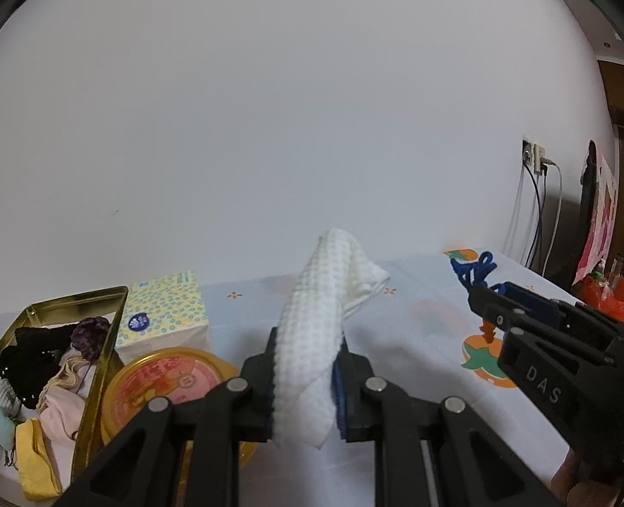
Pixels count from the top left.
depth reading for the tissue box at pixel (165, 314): 203 mm
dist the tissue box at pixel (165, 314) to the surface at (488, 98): 682 mm
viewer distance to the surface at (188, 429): 58 mm
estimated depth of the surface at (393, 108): 356 mm
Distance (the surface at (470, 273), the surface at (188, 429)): 182 mm
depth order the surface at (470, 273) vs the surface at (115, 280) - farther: The surface at (115, 280)
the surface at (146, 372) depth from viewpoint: 137 mm
